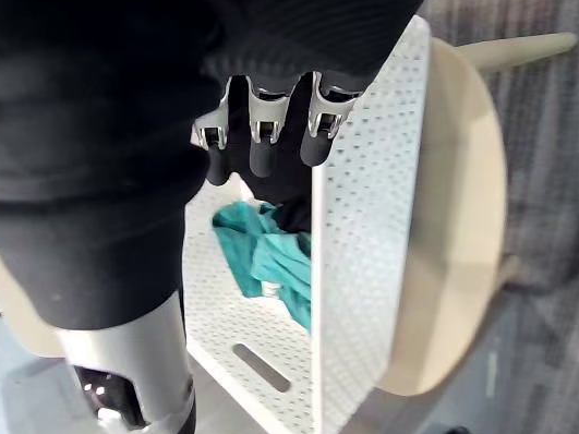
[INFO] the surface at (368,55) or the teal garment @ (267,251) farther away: The teal garment @ (267,251).
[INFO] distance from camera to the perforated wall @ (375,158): 23.8 centimeters.
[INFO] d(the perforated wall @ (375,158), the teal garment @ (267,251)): 19.3 centimeters.
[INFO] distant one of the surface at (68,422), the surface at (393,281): The surface at (68,422).
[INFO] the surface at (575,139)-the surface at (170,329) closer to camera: The surface at (170,329).
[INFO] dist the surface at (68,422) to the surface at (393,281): 50.7 centimeters.
